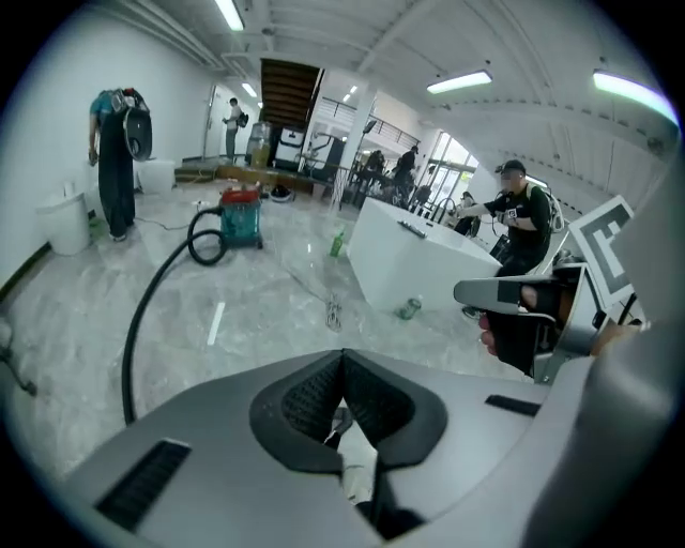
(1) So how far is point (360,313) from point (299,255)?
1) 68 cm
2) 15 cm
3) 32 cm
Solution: 1) 68 cm
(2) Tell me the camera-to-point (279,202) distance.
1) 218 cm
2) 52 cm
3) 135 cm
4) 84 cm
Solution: 1) 218 cm
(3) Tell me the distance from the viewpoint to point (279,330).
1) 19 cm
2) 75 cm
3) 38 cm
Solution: 2) 75 cm
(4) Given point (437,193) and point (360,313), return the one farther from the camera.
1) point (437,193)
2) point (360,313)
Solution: 1) point (437,193)
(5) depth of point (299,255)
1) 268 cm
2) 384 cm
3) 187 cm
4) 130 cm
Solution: 4) 130 cm
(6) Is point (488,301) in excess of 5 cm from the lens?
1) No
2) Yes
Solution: 2) Yes
